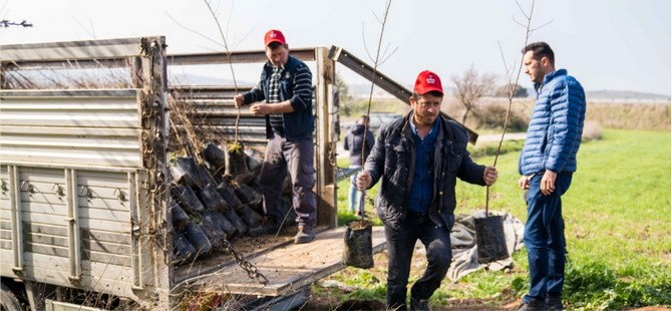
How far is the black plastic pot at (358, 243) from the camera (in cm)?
501.6
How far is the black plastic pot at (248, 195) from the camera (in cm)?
659.8
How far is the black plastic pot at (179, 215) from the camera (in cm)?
544.5
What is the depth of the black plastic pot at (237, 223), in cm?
630.1
